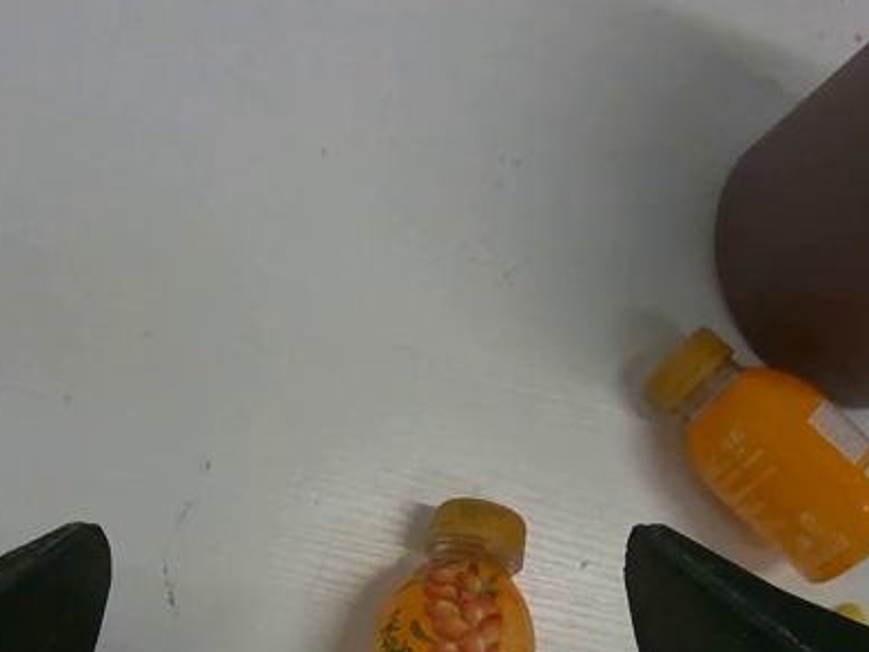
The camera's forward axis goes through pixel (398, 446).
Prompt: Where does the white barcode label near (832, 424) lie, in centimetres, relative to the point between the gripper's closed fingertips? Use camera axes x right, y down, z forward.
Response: [18.7, -2.6, 21.0]

